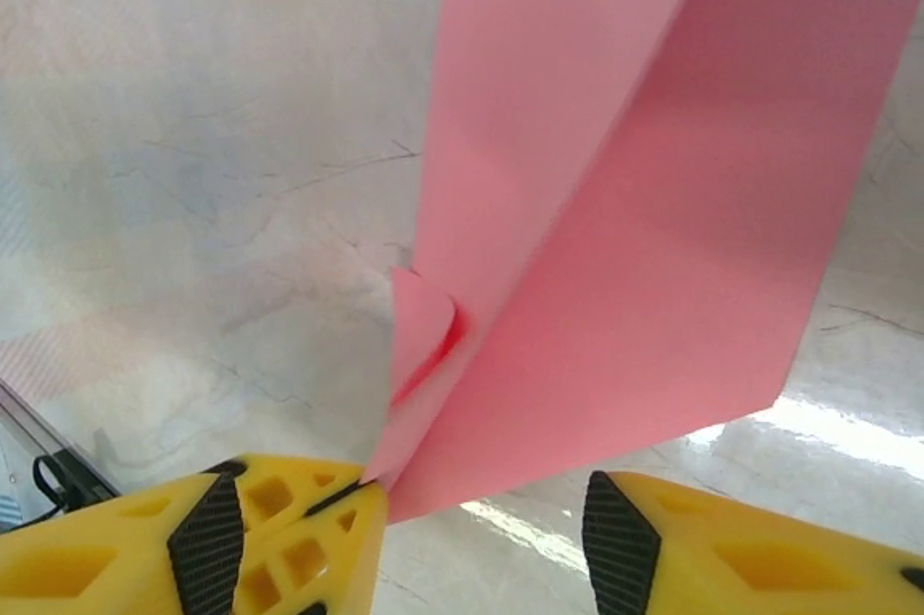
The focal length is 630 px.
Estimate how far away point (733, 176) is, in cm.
12.0
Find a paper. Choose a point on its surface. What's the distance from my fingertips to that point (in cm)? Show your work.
Where the fingertips would meet: pixel (411, 504), depth: about 9.3 cm
Paper: pixel (646, 327), depth: about 14.1 cm
Ahead = object depth - fingertip depth = 14.1 - 9.3 = 4.8 cm
Right of the fingertips: about 5.3 cm
Down from the fingertips: about -2.1 cm
Distance = sqrt(ahead^2 + right^2 + down^2) = sqrt(4.8^2 + 5.3^2 + (-2.1)^2) = 7.5 cm
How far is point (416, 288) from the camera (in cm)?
18.6
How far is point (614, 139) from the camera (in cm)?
13.4
